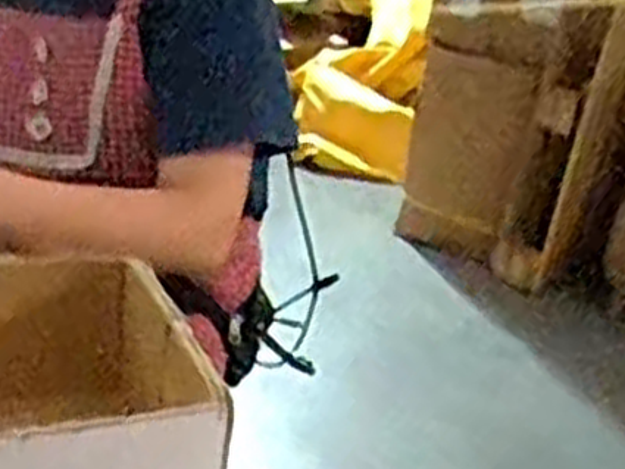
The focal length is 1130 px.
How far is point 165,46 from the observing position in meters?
1.08

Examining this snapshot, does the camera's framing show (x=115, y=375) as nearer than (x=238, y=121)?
Yes

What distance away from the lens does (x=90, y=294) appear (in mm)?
652

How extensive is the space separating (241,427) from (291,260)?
1.08 metres

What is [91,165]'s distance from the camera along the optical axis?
3.644 feet

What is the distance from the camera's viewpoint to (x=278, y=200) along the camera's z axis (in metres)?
1.31

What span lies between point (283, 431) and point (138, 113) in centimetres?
134.8

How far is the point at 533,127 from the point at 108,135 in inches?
76.60

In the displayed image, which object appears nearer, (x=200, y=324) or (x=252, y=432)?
(x=200, y=324)

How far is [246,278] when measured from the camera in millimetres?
1255

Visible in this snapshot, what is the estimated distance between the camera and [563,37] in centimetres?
274.9

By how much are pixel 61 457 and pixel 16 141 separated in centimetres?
69.1

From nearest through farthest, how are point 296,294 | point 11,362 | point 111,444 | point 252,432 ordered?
point 111,444 → point 11,362 → point 296,294 → point 252,432

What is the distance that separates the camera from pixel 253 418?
91.92 inches

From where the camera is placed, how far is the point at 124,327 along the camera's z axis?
665mm

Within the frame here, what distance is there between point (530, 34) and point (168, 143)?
1.96 metres

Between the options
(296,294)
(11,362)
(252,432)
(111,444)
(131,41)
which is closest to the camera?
(111,444)

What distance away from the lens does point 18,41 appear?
1157 millimetres

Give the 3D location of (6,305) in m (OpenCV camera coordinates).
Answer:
(-0.178, 0.041, 0.644)

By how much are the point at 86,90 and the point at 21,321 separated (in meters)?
0.50

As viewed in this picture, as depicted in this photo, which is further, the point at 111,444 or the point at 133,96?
the point at 133,96

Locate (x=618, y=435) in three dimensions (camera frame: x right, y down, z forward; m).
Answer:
(0.660, 0.438, 2.495)

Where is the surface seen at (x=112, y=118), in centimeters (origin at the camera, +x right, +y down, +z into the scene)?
(-19.7, -11.5, 110.8)
